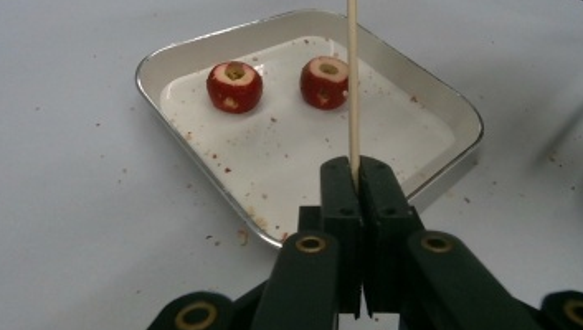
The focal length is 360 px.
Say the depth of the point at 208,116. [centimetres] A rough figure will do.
Approx. 20 cm
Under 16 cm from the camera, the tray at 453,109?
No
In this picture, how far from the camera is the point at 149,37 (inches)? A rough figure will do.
Approx. 9 in
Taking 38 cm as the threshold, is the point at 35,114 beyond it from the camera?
No
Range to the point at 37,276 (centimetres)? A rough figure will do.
Approx. 14 cm
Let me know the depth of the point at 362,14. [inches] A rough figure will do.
Approx. 12 in
